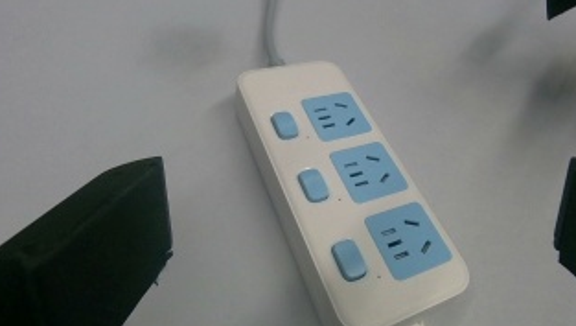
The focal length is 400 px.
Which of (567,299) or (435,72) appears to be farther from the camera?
(435,72)

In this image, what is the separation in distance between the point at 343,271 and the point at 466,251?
89 mm

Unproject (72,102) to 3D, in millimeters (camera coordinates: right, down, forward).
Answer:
(-131, -38, 254)

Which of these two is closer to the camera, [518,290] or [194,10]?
[518,290]

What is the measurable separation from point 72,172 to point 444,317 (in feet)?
0.683

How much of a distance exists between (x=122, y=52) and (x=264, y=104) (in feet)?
0.402

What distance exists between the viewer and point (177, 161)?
23.5 centimetres

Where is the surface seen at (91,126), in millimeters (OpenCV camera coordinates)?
(-115, -22, 244)

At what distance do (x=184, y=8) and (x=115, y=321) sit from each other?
0.303 m

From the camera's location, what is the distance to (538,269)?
0.218 metres

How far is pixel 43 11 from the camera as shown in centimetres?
30.1

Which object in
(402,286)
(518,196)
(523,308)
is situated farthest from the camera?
(518,196)

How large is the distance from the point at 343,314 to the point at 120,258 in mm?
115

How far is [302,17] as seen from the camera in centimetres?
34.2

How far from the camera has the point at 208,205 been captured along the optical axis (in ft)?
0.724

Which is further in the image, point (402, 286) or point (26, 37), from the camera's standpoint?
point (26, 37)

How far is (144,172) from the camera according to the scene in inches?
3.17

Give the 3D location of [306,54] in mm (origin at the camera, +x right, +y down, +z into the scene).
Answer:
(15, -86, 310)

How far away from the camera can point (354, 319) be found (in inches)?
6.48

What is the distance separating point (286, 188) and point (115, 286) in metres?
0.131

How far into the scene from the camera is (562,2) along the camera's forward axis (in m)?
0.269

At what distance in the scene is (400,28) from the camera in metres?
0.351

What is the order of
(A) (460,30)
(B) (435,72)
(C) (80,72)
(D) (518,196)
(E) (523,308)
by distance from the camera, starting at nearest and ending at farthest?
(E) (523,308)
(D) (518,196)
(C) (80,72)
(B) (435,72)
(A) (460,30)
